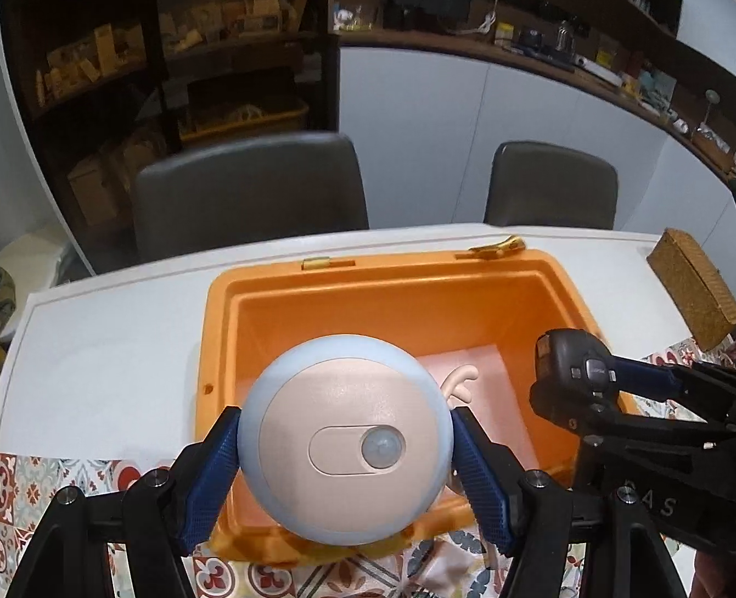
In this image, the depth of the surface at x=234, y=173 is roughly 46.3 cm.
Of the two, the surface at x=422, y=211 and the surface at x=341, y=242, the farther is the surface at x=422, y=211.
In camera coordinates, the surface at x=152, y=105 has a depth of 102.0 cm.
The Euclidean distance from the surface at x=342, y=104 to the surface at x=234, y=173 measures 37.6 cm.
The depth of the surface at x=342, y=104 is 69.2 cm.
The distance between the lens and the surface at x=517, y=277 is 27.9 cm.
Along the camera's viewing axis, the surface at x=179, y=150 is 73.9 cm out.
